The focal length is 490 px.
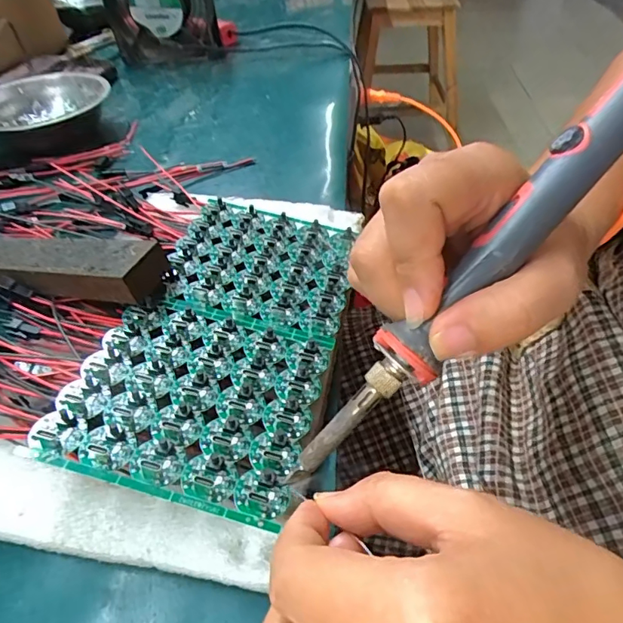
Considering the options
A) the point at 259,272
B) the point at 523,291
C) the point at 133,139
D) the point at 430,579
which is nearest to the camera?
the point at 430,579

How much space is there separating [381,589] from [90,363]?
0.167 metres

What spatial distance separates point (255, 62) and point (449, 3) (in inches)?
46.02

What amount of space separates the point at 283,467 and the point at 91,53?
1.953ft

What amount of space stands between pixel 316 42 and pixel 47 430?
57.8 centimetres

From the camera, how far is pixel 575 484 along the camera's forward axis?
0.820ft

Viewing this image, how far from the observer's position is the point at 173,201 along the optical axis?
362mm

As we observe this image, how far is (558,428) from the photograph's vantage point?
0.871 feet

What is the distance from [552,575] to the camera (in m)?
0.127

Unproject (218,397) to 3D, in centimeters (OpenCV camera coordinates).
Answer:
(-4.3, 3.9, 22.5)

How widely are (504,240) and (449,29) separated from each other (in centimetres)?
171.9

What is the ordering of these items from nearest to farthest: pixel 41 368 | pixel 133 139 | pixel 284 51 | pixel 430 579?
pixel 430 579, pixel 41 368, pixel 133 139, pixel 284 51

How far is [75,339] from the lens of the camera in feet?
0.845

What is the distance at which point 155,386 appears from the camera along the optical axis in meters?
0.226

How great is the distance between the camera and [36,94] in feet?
1.641

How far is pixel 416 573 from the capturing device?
122mm

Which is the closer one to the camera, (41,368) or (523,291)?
(523,291)

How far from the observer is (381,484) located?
0.170 metres

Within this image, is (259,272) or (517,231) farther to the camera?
(259,272)

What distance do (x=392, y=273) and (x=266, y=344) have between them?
90mm

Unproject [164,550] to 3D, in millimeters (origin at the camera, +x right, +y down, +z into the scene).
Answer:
(-58, 93, 193)

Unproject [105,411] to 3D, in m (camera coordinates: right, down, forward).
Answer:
(-0.089, 0.043, 0.213)

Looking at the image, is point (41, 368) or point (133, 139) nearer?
point (41, 368)
